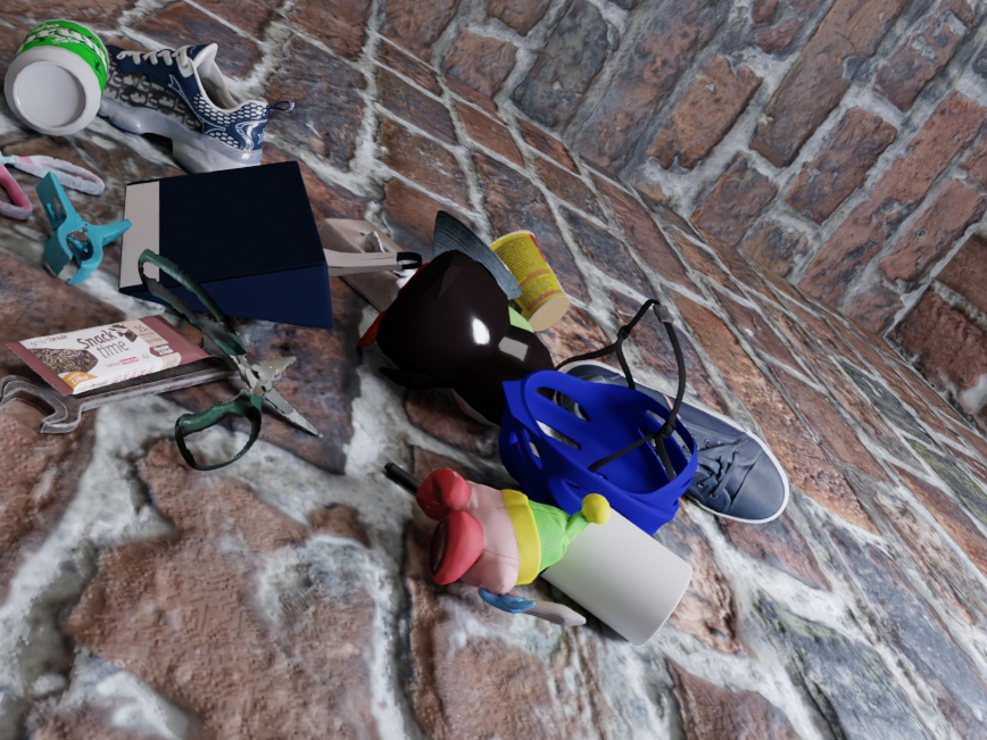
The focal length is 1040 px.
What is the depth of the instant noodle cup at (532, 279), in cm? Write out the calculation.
Edges: (504, 234), (554, 324)
True size across the line of sight ≈ 13.7 cm
Apparent size = sqrt((554 - 504)^2 + (324 - 234)^2) = 103 px
Distance = focal length * true size / apparent size = 1040 * 13.7 / 103 = 138.3 cm
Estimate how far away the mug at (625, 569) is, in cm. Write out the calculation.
Edges: (571, 542), (671, 615)
True size across the line of sight ≈ 10.3 cm
Apparent size = sqrt((671 - 571)^2 + (615 - 542)^2) = 124 px
Distance = focal length * true size / apparent size = 1040 * 10.3 / 124 = 86.4 cm
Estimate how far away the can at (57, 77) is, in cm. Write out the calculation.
Edges: (57, 19), (57, 135)
True size across the line of sight ≈ 11.8 cm
Apparent size = 135 - 19 = 116 px
Distance = focal length * true size / apparent size = 1040 * 11.8 / 116 = 105.8 cm
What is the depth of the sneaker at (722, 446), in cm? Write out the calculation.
Edges: (562, 368), (781, 514)
True size across the line of sight ≈ 28.8 cm
Apparent size = sqrt((781 - 562)^2 + (514 - 368)^2) = 263 px
Distance = focal length * true size / apparent size = 1040 * 28.8 / 263 = 113.9 cm
